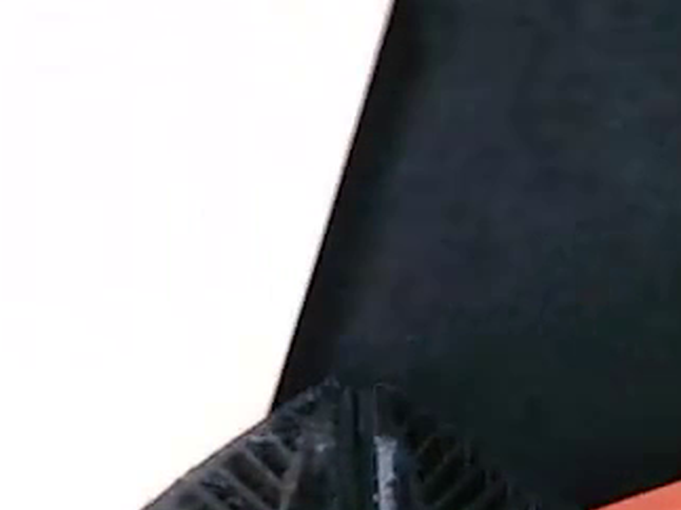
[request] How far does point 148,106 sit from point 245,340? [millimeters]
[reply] 30 mm.
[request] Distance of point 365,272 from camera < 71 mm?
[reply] No.
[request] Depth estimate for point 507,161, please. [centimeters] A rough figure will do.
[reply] 11 cm.
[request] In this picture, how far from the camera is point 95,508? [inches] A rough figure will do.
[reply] 5 in.
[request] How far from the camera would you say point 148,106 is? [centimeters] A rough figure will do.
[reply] 11 cm.
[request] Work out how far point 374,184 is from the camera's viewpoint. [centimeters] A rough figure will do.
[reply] 12 cm.
